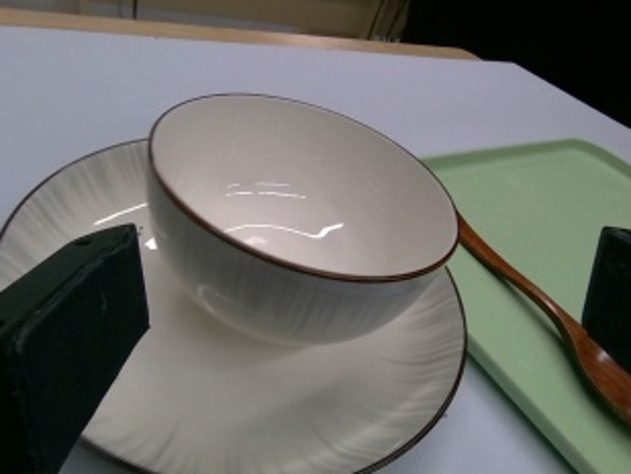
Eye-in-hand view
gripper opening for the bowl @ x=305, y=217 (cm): 10.9
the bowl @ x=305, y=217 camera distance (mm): 209
